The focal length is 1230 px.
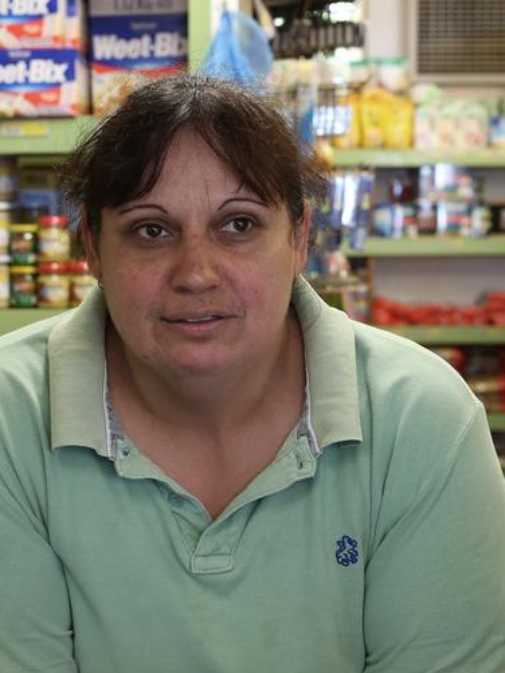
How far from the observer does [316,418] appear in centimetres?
139

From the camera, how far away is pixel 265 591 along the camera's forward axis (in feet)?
4.40

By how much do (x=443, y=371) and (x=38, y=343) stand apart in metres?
0.50

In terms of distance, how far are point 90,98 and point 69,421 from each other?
6.54ft

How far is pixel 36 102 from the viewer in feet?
10.1

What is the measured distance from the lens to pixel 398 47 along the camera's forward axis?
6997mm

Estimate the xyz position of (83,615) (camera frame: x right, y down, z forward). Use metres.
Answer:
(-0.19, 0.31, 1.36)

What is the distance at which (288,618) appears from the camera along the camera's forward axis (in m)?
1.35

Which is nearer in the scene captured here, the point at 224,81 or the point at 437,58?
the point at 224,81

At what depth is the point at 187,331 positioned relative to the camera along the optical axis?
1335 millimetres

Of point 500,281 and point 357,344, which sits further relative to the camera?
point 500,281

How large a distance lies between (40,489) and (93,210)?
33 centimetres

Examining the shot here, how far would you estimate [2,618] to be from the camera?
4.39ft

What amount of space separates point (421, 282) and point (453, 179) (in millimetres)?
634

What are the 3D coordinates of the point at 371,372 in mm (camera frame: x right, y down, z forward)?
(140, 43, 1455)

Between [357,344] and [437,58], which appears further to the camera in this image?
[437,58]

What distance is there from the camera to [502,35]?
694 centimetres

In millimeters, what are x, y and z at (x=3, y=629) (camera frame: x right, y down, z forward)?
(-272, 320, 1335)

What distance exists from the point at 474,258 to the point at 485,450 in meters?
5.60

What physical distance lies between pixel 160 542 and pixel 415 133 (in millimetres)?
5369

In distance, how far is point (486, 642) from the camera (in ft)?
4.34
